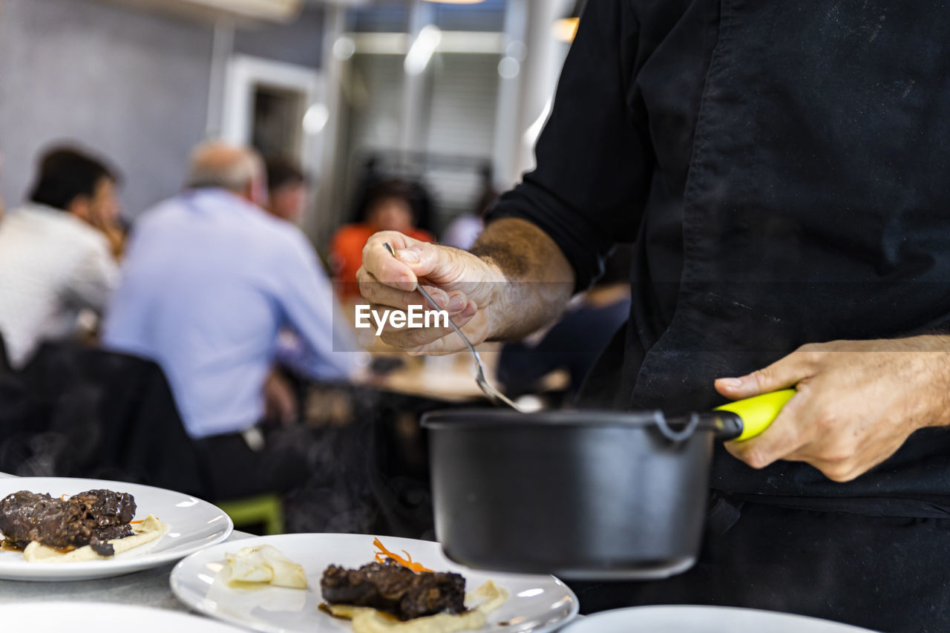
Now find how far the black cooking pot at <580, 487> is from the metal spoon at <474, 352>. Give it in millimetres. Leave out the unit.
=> 318
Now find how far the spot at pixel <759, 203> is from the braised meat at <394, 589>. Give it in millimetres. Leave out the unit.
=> 448
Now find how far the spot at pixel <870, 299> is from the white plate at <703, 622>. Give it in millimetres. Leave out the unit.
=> 323
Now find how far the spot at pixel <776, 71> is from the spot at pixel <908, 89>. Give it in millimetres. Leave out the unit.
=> 107
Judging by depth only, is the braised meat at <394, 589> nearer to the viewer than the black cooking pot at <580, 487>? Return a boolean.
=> False
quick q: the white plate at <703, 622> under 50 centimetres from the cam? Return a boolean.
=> False
